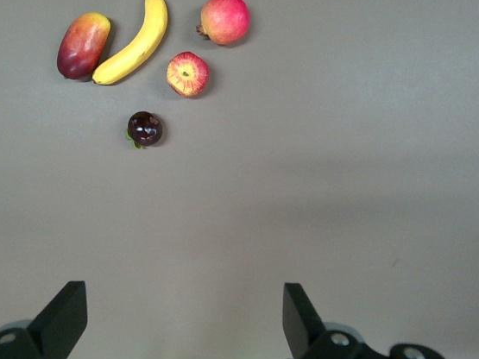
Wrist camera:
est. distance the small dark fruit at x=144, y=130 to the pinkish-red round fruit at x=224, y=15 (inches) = 8.8
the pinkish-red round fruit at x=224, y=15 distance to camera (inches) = 20.2
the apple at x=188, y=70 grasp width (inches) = 2.8
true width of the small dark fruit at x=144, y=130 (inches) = 2.4
